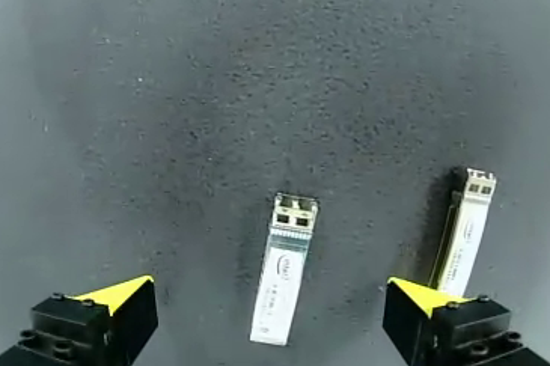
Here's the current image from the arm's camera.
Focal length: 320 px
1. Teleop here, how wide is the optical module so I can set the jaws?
roughly 1.4 cm
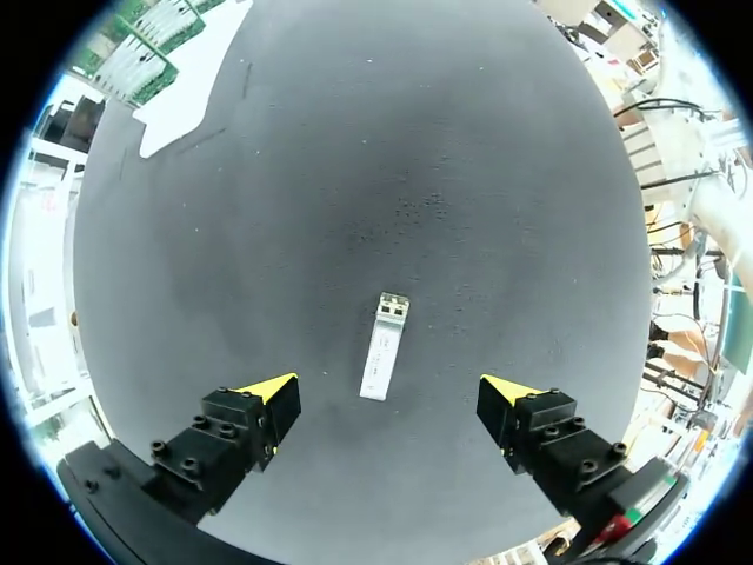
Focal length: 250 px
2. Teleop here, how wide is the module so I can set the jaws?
roughly 1.4 cm
